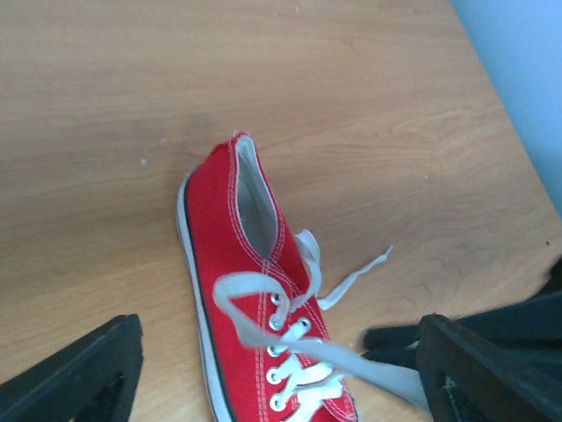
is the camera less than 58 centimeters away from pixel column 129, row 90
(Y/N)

Y

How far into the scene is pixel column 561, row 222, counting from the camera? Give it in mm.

The camera sees pixel column 561, row 222 at a depth of 531 millimeters.

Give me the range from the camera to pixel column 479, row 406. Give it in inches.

The estimated depth of pixel column 479, row 406 from the camera is 2.9 inches.

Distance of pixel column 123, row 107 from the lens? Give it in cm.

The range from the camera to pixel column 123, row 107 is 26.4 centimeters.

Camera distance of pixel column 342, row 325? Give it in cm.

From where the picture was taken, pixel column 342, row 325 is about 29.4 centimeters away.

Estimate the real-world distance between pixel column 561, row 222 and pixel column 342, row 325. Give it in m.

The distance from pixel column 561, row 222 to pixel column 342, row 325 is 0.462 meters.

